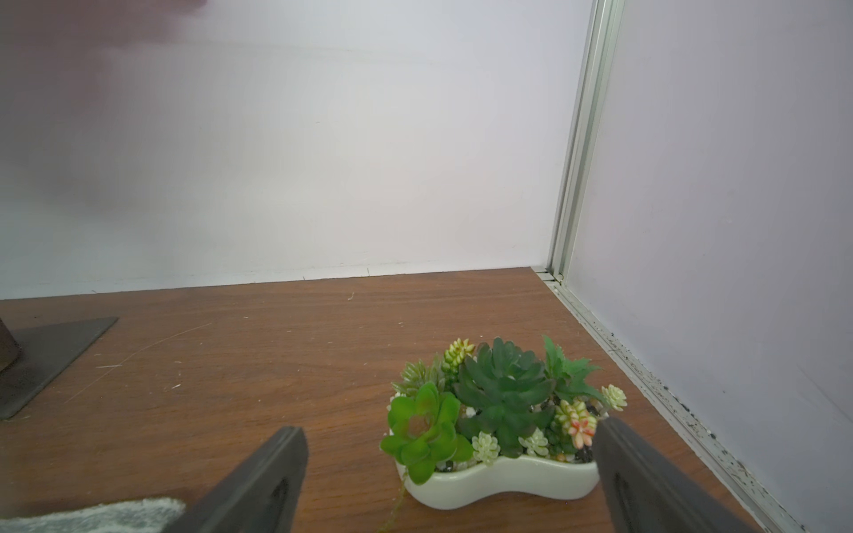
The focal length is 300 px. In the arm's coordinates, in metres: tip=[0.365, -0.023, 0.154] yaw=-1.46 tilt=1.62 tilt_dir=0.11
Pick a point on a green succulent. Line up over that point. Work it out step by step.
Green succulent: pixel (424, 441)
Where the gripper would land: below the image
Error right in the image ≈ -0.010 m
Error up in the image ≈ 0.056 m
Image right, in the arm's axes = (cos(yaw), sin(yaw)) = (cos(-1.46), sin(-1.46)) = (0.111, -0.994)
Image up, in the arm's axes = (-sin(yaw), cos(yaw)) = (0.994, 0.111)
Move = error right * image right + error up * image up = -0.010 * (0.111, -0.994) + 0.056 * (0.994, 0.111) = (0.055, 0.016) m
Goal = tip + move = (0.365, -0.023) + (0.055, 0.016) = (0.420, -0.007) m
Distance to move = sqrt(0.055^2 + 0.016^2) = 0.057 m
Lined up already (within 0.02 m)? 0.057 >= 0.02, so no
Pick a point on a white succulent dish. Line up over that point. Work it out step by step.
White succulent dish: pixel (555, 480)
Where the gripper would land: below the image
Error right in the image ≈ 0.071 m
Error up in the image ≈ 0.056 m
Image right, in the arm's axes = (cos(yaw), sin(yaw)) = (cos(-1.46), sin(-1.46)) = (0.111, -0.994)
Image up, in the arm's axes = (-sin(yaw), cos(yaw)) = (0.994, 0.111)
Move = error right * image right + error up * image up = 0.071 * (0.111, -0.994) + 0.056 * (0.994, 0.111) = (0.064, -0.064) m
Goal = tip + move = (0.365, -0.023) + (0.064, -0.064) = (0.429, -0.087) m
Distance to move = sqrt(0.064^2 + (-0.064)^2) = 0.091 m
Lined up already (within 0.02 m)? 0.091 >= 0.02, so no
